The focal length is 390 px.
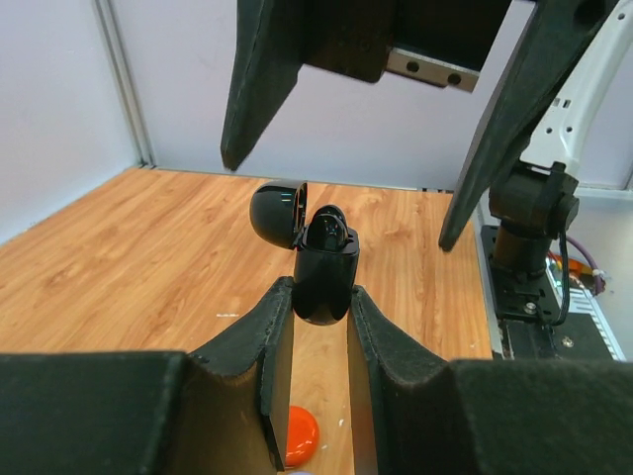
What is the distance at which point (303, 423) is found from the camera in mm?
315

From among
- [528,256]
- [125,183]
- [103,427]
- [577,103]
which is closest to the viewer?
[103,427]

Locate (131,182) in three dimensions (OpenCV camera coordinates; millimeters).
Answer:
(-389, -118, 779)

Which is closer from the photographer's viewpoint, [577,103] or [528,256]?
[577,103]

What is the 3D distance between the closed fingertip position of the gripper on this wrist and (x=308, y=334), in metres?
0.29

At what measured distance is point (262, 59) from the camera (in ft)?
0.47

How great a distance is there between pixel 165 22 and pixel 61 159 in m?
0.33

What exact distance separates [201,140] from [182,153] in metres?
0.07

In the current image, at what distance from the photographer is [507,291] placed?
46.5cm

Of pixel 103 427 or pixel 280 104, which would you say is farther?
pixel 280 104

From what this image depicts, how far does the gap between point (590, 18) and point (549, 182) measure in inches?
13.13

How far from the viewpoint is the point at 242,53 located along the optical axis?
138 mm

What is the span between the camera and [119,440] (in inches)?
1.17

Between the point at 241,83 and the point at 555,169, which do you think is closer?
the point at 241,83

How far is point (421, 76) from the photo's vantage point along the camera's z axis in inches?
7.02

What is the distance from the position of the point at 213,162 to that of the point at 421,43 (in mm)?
788

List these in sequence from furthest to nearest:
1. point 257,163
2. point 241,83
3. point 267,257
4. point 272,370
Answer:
point 257,163 > point 267,257 > point 241,83 > point 272,370

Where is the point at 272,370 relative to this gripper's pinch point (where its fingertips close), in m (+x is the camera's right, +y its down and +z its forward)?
(-0.010, 0.009, -0.067)

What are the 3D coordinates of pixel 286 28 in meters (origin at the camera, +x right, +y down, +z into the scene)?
(-0.015, -0.086, 0.154)

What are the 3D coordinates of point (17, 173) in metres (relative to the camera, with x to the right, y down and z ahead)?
(-0.506, -0.112, 0.633)

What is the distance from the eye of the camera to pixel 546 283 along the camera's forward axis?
476mm

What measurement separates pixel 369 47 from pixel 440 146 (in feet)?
2.08

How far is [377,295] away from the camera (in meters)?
0.48

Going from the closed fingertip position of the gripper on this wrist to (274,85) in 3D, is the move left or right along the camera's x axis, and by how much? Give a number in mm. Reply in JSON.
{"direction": "left", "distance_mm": 19}

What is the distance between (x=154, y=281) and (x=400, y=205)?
40.8 cm

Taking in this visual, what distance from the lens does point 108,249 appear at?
0.57m

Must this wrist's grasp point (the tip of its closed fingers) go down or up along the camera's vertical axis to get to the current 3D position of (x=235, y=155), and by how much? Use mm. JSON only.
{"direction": "up", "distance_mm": 51}
